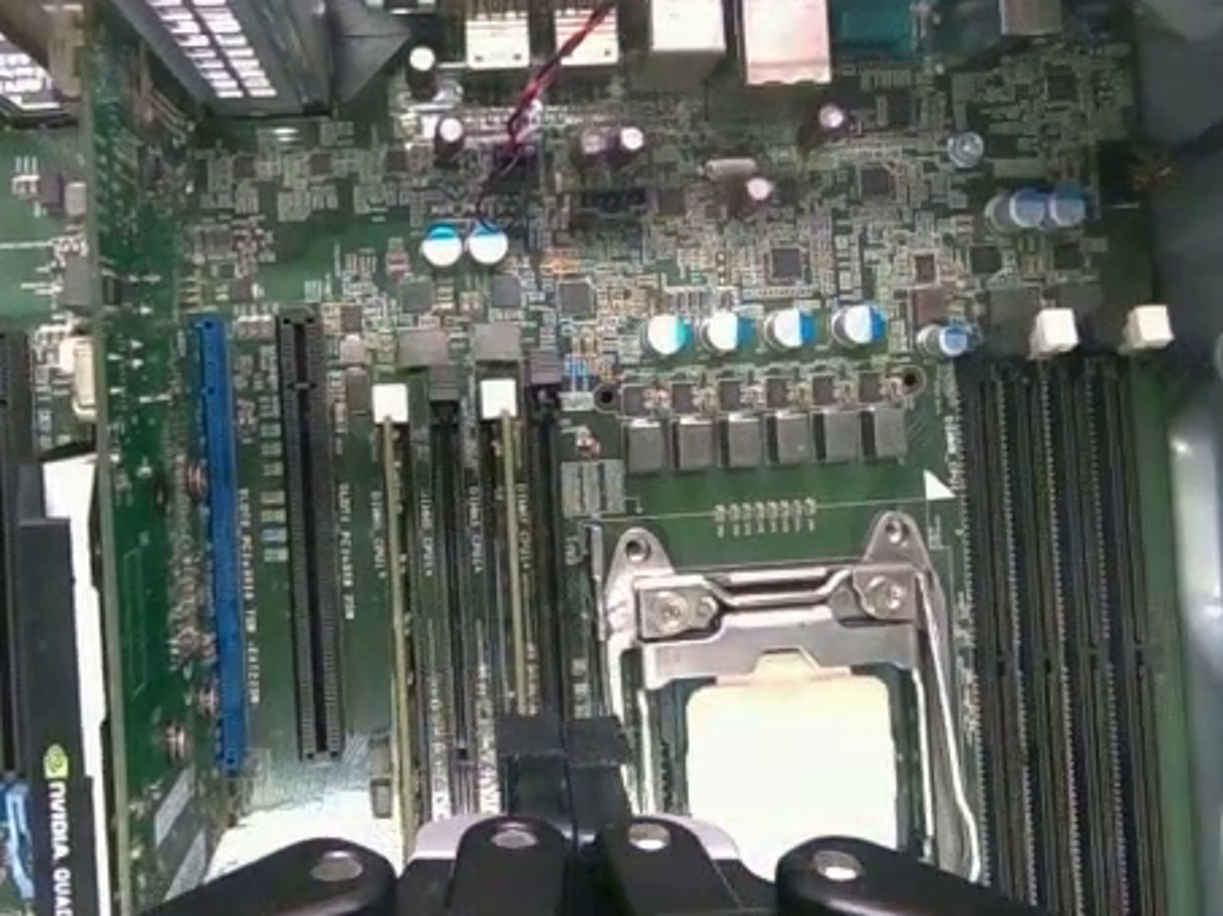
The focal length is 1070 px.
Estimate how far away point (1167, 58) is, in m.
0.224
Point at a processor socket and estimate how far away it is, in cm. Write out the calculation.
Pixel: (792, 728)
Edge pixels: (618, 713), (952, 693)
Size in the image = √((952 - 618)² + (713 - 693)²) = 335 px
True size ≈ 7.0 cm
Distance = focal length · true size / size in the image = 1070 · 7.0 / 335 = 22.4 cm
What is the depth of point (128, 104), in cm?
16.9
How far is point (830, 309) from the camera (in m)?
0.230
